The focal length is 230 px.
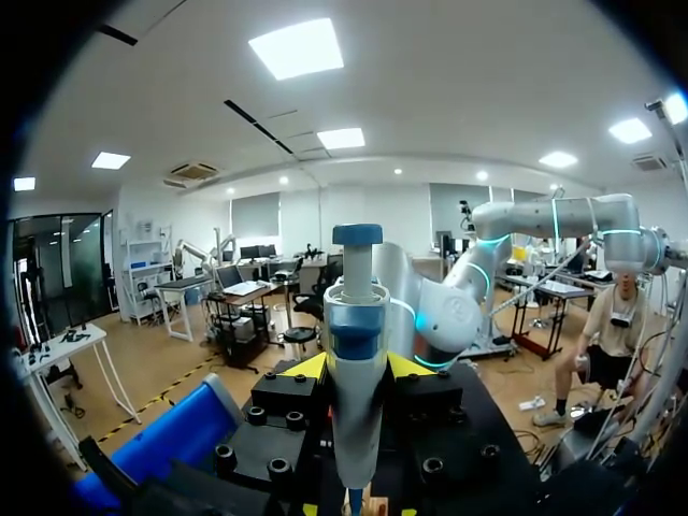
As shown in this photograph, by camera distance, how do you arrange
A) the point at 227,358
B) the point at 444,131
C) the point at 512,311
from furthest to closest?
1. the point at 512,311
2. the point at 444,131
3. the point at 227,358

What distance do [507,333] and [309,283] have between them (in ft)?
10.619

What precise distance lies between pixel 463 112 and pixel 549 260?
366.7 centimetres

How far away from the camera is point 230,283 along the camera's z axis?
207.1 centimetres

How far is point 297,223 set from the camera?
5.383 meters

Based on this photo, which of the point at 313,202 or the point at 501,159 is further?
the point at 313,202

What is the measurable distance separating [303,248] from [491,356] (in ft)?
15.181

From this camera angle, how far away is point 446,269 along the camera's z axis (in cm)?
488.0

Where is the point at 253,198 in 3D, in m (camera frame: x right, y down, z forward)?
(-2.702, -1.866, 5.417)

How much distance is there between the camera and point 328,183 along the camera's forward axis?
507.4 centimetres

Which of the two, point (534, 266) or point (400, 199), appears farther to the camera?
point (400, 199)

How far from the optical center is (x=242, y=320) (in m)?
2.425

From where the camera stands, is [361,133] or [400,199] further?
[400,199]

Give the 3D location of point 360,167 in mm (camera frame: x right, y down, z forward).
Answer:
(100, -1874, 3919)

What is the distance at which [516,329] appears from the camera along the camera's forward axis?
96.13 inches

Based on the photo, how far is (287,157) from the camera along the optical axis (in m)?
3.386

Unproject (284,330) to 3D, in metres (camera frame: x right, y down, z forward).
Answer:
(-0.970, 0.848, 2.944)

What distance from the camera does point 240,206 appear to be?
548.4cm

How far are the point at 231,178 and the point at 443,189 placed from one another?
470.7 cm

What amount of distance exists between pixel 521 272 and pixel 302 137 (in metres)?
4.397

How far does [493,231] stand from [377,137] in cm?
289.9

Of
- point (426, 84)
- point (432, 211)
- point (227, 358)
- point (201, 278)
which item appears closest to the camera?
point (426, 84)

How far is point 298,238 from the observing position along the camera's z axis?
17.824 feet
